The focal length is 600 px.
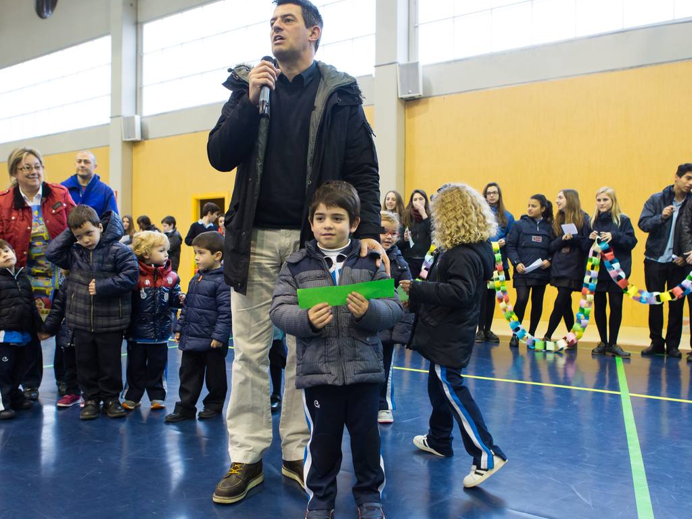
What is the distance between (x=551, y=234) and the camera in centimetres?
647

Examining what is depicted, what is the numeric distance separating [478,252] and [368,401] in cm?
92

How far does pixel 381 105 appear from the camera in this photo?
32.5ft

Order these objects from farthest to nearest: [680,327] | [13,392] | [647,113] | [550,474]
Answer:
[647,113] → [680,327] → [13,392] → [550,474]

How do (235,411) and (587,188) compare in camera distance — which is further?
(587,188)

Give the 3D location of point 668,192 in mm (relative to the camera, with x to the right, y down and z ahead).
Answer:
(3195, -663, 6035)

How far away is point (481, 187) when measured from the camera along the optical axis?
367 inches

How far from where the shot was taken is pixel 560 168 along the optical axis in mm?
8604

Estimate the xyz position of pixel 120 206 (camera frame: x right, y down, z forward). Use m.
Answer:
(-5.37, -1.27, 14.31)

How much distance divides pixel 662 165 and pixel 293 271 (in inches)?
281

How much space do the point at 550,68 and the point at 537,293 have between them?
387 centimetres

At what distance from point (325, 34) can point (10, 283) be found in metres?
8.82

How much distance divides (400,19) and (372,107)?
1.50 metres

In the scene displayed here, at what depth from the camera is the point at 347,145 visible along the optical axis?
8.39 feet

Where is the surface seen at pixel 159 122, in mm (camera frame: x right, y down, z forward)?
(-4248, -3121, 13678)

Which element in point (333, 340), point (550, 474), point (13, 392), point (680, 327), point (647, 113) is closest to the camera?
point (333, 340)

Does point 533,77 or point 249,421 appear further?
point 533,77

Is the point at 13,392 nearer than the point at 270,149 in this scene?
No

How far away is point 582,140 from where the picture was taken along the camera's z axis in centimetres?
844

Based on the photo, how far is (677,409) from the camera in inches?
151

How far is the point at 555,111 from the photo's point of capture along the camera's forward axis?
862cm

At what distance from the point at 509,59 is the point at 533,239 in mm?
3768

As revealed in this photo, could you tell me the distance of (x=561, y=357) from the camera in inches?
226
